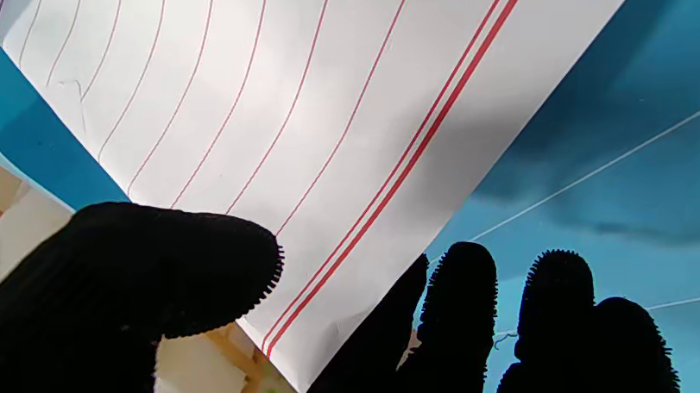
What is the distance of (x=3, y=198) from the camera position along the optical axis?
0.494m

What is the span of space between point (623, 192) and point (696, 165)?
2.0 centimetres

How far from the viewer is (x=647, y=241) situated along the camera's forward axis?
135mm

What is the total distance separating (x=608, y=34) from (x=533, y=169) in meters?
0.048

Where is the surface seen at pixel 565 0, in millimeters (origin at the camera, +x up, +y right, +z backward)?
(38, 42, -91)

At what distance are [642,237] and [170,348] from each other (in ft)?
1.598

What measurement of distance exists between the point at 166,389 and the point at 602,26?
0.516 metres

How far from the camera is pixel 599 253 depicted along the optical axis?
151 mm

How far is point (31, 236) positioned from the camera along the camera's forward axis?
1.605 feet

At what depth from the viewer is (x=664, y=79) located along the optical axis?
96 millimetres

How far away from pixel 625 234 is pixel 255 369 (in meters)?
0.483

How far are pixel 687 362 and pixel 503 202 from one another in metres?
0.099

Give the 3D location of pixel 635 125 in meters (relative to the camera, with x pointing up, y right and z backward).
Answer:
(0.017, 0.067, -0.108)

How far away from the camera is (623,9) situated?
90 mm

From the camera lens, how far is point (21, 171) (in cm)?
22.9

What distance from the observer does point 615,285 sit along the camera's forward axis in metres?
0.159

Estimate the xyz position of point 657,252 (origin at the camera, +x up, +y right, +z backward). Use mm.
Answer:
(-17, 92, -136)

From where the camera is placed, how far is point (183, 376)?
0.502 meters
